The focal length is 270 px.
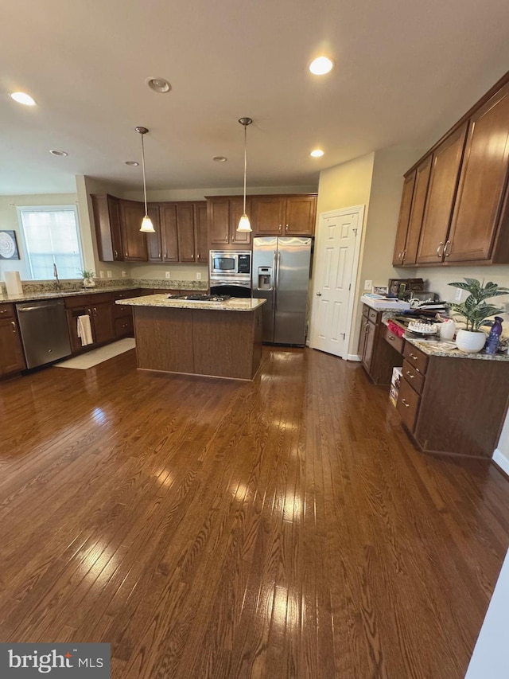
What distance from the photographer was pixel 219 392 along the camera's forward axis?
2959 mm

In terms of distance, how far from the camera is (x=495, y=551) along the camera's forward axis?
1344 millimetres

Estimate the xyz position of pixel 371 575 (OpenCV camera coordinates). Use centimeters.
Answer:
(53, 107, 122)

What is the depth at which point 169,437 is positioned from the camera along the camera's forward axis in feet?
7.14

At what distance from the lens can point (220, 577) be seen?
1.20 meters

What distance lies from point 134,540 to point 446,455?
219 cm

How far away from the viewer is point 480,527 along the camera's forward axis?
1471 mm

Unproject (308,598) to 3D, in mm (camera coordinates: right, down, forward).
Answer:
(225, 1083, 1128)

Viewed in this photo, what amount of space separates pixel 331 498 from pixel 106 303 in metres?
4.55

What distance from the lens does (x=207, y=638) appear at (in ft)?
3.27

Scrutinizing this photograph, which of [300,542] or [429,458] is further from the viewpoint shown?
[429,458]

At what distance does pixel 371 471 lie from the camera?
186cm

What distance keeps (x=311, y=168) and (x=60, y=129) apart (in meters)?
3.21

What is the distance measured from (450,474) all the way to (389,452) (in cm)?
39

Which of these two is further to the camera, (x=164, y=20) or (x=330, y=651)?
(x=164, y=20)

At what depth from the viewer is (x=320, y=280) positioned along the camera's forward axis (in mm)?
4422

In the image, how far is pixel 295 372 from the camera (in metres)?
3.58

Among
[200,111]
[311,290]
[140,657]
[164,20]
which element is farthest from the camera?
[311,290]

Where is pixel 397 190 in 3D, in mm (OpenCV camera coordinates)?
(1865, -1943, 3516)

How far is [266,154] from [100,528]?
13.6ft

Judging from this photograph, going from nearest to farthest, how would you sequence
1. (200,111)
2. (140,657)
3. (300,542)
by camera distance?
1. (140,657)
2. (300,542)
3. (200,111)

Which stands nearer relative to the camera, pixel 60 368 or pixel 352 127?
pixel 352 127

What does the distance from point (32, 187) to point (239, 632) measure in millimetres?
7554
